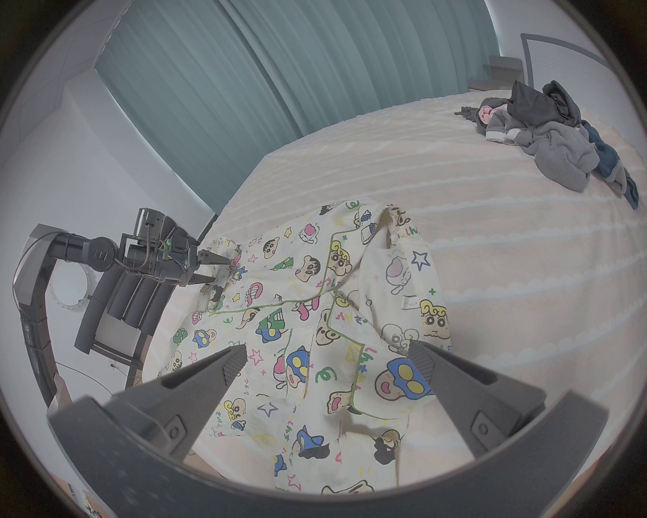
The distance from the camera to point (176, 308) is 44.0 cm.
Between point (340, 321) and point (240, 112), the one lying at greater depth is point (240, 112).
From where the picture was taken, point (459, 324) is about 15.2 cm away.
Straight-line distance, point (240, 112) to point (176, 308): 152.9 cm.
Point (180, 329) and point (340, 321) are 40.2 cm apart.
